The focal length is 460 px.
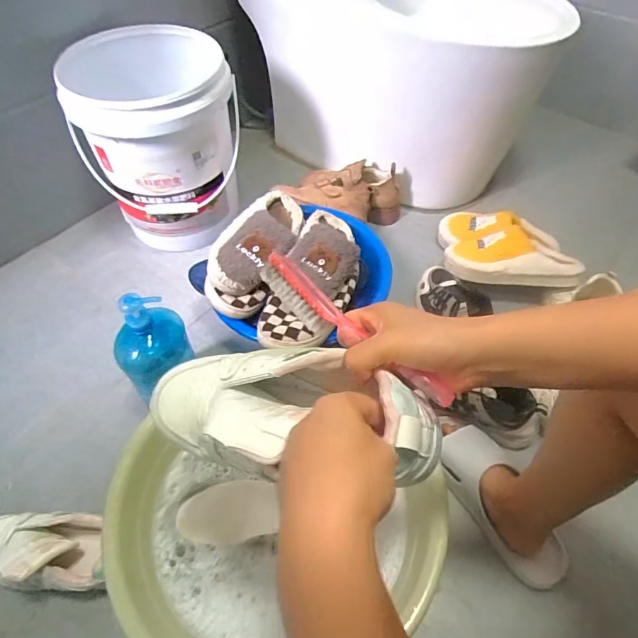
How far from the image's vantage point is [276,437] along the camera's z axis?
0.30m

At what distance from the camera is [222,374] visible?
1.236ft

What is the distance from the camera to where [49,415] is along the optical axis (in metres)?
0.79

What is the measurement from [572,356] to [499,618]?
495mm

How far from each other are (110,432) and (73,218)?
558 mm

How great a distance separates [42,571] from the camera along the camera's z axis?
57.8cm

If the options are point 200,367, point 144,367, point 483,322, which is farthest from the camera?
point 144,367

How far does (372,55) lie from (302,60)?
167 millimetres

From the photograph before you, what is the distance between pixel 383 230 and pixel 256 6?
0.54 m

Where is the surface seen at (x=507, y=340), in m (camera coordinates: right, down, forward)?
(0.129, 0.015, 0.313)

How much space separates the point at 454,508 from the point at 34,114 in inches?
41.44

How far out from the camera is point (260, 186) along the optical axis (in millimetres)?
1084

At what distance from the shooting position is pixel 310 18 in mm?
967

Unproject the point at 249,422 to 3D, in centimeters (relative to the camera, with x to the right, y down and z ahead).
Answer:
(-4.8, 7.2, 31.9)

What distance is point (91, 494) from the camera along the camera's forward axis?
2.386ft

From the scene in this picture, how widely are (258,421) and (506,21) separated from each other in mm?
1116

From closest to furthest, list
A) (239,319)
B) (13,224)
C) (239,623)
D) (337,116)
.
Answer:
(239,623) < (239,319) < (13,224) < (337,116)

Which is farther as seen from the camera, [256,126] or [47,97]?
[256,126]

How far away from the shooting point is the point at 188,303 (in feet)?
3.05

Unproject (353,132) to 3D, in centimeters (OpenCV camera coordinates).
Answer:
(9.0, -48.4, 118.8)

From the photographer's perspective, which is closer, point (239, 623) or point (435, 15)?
point (239, 623)

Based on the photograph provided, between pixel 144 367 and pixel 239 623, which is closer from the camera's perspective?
pixel 239 623

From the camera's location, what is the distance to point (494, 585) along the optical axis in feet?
2.09
